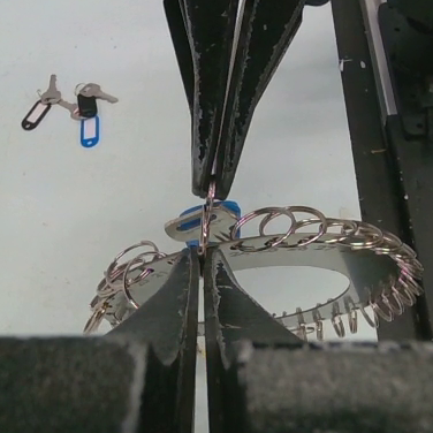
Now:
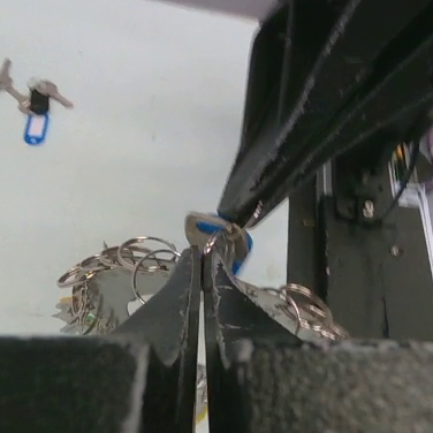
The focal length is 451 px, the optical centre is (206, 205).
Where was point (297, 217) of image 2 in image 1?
[363, 147]
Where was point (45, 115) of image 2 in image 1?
[95, 116]
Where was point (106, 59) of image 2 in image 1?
[139, 45]
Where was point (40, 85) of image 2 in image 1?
[85, 89]
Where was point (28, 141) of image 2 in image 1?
[85, 144]
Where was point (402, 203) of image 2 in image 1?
out of view
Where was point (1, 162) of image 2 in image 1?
[67, 171]
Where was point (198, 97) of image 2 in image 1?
hidden
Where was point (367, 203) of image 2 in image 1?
out of view
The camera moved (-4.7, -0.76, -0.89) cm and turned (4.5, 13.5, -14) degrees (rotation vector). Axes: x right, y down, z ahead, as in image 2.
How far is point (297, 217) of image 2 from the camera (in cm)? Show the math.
Same point in image 1: (363, 147)
Lens distortion: small
Without the rotation = (363, 147) rotated by (-4.5, -13.5, 14) degrees = (256, 210)
Shift in x = 256 - 297 = -41 px
Pixels from centre = 256 - 206 = 50 px
Depth = (focal length * move right - pixels from centre * move ahead) / shift = (451 * (-4.7) - 50 * (-0.89)) / (-41) = (-2119.7 - (-44.5)) / (-41) = -2075.2 / (-41) = 50.6 cm
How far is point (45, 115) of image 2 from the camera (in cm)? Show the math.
Same point in image 1: (95, 116)
Lens distortion: small
Without the rotation = (95, 116) rotated by (-4.5, -13.5, 14) degrees = (0, 107)
Shift in x = 0 - 45 = -45 px
Pixels from centre = 0 - 206 = -206 px
Depth = (focal length * move right - pixels from centre * move ahead) / shift = (451 * (-4.7) - (-206) * (-0.89)) / (-45) = (-2119.7 - 183.34) / (-45) = -2303.04 / (-45) = 51.2 cm
